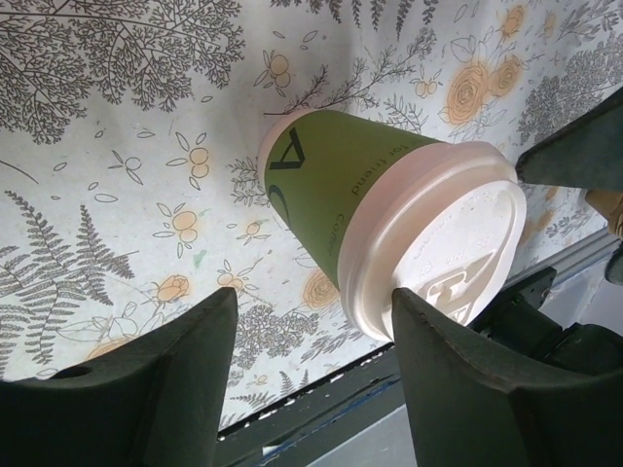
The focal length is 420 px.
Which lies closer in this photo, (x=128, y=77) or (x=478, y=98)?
(x=128, y=77)

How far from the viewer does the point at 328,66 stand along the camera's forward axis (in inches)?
8.97

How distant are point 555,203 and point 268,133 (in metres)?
0.38

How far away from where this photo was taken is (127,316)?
9.30 inches

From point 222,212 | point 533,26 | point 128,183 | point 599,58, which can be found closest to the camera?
point 128,183

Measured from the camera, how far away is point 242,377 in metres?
0.32

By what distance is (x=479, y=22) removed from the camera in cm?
26.9

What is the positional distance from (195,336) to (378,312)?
7.6 cm

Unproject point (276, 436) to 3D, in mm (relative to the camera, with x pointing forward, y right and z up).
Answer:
(382, -32, -187)

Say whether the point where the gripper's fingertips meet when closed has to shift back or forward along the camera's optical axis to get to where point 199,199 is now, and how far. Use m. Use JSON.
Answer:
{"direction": "forward", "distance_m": 0.076}

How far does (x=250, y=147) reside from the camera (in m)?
0.23

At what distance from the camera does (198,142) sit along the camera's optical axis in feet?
0.69

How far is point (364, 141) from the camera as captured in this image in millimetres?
173

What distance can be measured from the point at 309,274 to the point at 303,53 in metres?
0.15

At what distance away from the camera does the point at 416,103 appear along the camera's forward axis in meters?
0.27

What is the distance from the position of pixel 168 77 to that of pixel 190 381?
5.68 inches

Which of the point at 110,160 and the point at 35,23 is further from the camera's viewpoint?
the point at 110,160

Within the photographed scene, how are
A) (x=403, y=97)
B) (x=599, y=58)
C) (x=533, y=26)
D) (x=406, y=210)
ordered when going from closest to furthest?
(x=406, y=210), (x=403, y=97), (x=533, y=26), (x=599, y=58)

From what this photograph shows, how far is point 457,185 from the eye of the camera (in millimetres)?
139

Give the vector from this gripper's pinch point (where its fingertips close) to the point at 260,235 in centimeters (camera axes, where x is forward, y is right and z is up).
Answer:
(11.0, -3.3, 1.9)

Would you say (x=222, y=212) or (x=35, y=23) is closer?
(x=35, y=23)

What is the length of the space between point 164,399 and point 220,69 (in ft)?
0.53

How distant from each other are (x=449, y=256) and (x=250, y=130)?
124 mm

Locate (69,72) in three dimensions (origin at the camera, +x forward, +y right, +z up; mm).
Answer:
(168, -96, 64)

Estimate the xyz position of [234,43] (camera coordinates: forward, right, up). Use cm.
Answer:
(19.6, -3.6, 8.8)

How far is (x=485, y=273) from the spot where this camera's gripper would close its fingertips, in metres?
0.08

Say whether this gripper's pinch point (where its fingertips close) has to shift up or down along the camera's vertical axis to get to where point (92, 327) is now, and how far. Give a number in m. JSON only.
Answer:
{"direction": "down", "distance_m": 0.031}
